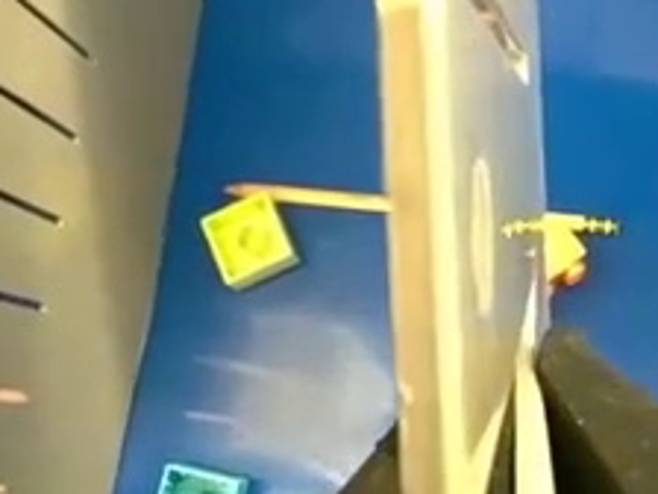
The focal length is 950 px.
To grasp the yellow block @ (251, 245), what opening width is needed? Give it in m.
approximately 0.024 m
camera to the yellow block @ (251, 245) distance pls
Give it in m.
approximately 0.295 m
